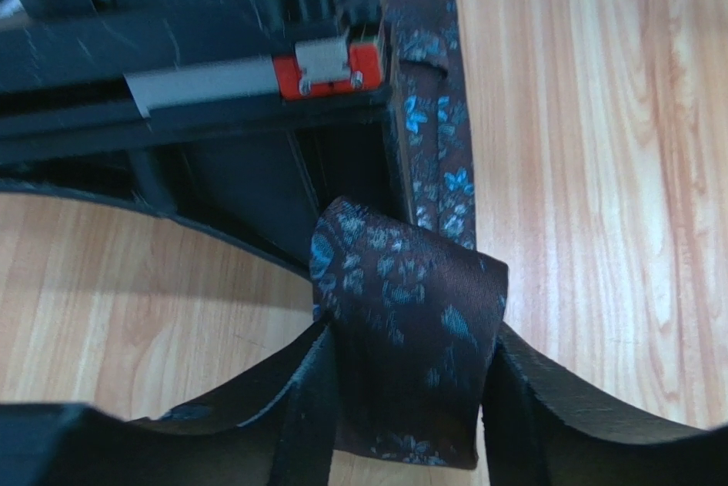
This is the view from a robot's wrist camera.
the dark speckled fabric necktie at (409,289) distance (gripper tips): 0.03 m.
